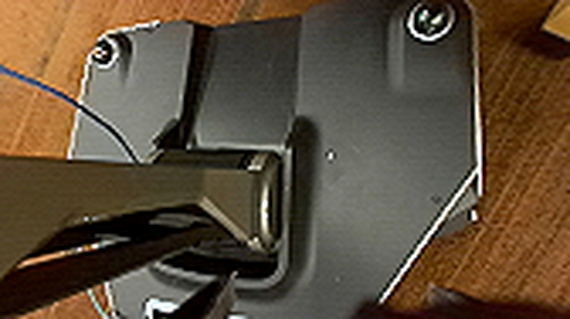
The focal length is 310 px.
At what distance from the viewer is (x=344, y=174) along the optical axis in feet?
1.332

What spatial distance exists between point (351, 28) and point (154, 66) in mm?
325

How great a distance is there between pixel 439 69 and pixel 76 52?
1.032 metres

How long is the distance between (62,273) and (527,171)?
2.399ft

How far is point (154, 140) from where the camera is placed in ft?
1.498

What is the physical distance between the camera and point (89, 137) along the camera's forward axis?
53.3 cm

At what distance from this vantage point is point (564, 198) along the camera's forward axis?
0.575 meters

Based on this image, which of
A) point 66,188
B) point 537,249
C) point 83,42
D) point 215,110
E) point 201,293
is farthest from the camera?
point 83,42

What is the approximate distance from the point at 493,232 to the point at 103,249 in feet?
2.219

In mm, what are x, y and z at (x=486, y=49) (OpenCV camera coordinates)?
(407, -223, 616)

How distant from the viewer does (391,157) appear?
396mm

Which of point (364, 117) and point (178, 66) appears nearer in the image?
point (364, 117)

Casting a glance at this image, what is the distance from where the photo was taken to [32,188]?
0.495ft

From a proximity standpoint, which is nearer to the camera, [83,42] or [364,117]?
[364,117]

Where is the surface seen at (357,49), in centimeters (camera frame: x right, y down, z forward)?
(10.2, -15.3, 42.4)

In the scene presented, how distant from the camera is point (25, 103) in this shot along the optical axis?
1008 mm

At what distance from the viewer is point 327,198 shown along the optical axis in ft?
1.329

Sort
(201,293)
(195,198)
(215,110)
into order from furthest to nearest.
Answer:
(215,110) → (195,198) → (201,293)

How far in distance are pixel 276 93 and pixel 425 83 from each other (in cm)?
21.3

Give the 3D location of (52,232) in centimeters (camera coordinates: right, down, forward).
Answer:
(-12.6, 4.0, 16.7)

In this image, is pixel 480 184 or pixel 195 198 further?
pixel 480 184

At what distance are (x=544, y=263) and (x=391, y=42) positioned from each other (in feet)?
1.738

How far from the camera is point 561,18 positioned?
0.490 m
